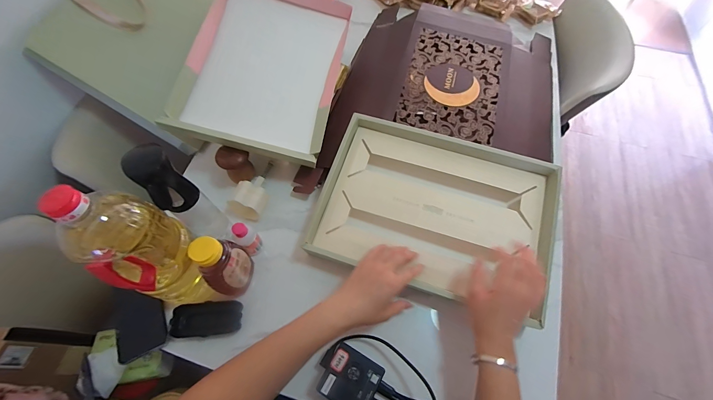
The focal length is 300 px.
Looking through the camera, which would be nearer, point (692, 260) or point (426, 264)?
point (426, 264)

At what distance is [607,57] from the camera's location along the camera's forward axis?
73.4 cm

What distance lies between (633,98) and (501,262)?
2.00 m

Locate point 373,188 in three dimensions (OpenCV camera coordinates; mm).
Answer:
(32, -22, 582)

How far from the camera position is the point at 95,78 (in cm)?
62.3

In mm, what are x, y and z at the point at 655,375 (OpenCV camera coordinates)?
(1094, 643, 1112)

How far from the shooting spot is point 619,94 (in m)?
1.73

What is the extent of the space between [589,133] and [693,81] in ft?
2.69

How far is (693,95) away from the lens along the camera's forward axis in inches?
67.49

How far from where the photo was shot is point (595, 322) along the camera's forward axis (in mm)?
1189

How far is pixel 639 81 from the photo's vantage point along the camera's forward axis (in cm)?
178.9

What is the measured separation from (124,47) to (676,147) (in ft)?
7.62

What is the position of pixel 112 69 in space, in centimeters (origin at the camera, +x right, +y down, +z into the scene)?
(-51.8, -27.7, 64.4)

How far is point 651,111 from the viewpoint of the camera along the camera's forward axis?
1681mm

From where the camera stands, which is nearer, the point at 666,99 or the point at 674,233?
the point at 674,233

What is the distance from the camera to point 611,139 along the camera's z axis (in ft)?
5.21

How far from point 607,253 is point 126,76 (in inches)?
70.54

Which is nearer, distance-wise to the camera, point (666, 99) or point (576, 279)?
point (576, 279)

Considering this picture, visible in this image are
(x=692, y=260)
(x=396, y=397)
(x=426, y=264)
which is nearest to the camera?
(x=396, y=397)

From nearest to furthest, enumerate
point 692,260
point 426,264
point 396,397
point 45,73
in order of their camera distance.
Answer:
point 396,397 < point 426,264 < point 45,73 < point 692,260

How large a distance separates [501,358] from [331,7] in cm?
78.9

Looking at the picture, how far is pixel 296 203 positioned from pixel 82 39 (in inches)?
20.34

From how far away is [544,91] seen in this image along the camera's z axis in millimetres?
743
